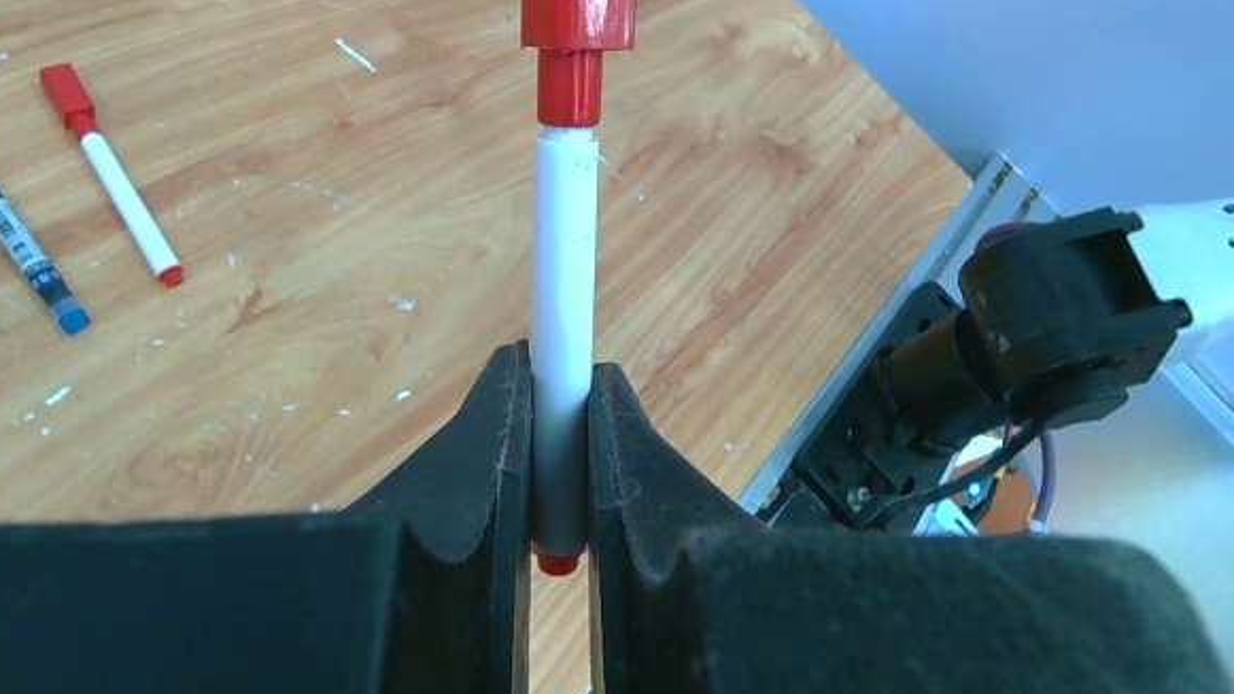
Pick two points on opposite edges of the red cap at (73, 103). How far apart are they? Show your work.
Actual size: about 3.2 cm
Edges: (52, 66), (90, 132)
Apparent size = sqrt((90 - 52)^2 + (132 - 66)^2) = 76 px
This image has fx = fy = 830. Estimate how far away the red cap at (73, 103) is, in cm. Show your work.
Depth = focal length * actual size / apparent size = 830 * 3.2 / 76 = 34.9 cm
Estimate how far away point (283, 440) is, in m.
0.316
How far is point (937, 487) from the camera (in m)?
0.437
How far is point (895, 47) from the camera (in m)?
0.689
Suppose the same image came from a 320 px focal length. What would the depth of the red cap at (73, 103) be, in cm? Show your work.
Depth = focal length * actual size / apparent size = 320 * 3.2 / 76 = 13.5 cm
